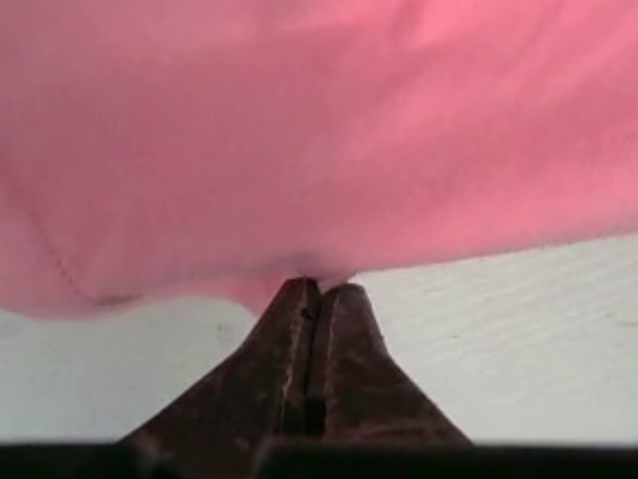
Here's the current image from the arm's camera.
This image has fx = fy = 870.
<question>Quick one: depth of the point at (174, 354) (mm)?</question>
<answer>about 214 millimeters</answer>
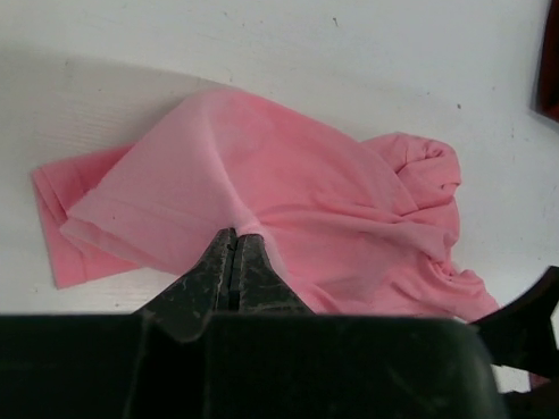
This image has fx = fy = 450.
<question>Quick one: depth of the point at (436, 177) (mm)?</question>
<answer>about 526 millimeters</answer>
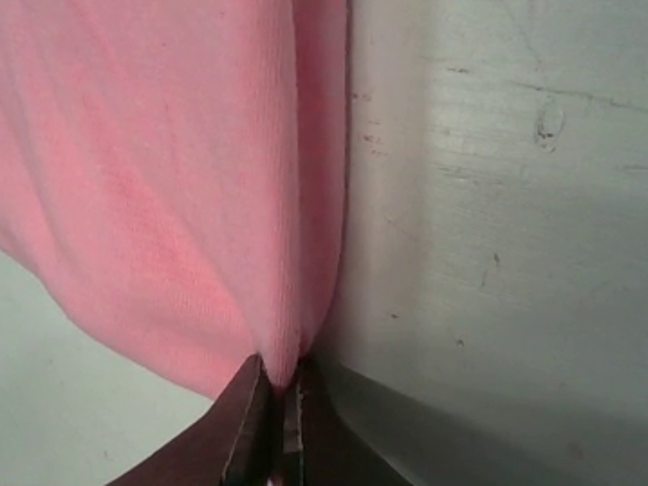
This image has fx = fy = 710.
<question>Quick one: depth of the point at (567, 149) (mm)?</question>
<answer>about 92 millimeters</answer>
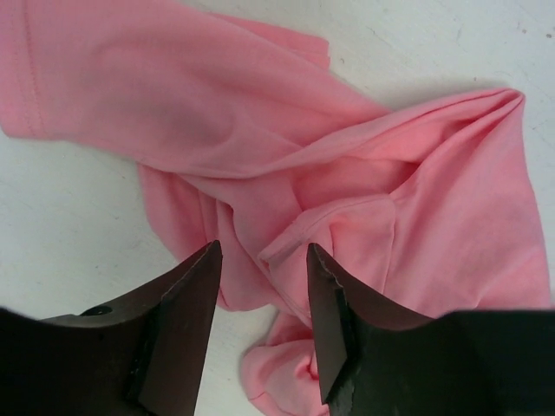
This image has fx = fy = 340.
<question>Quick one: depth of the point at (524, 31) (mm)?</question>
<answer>about 185 millimeters</answer>
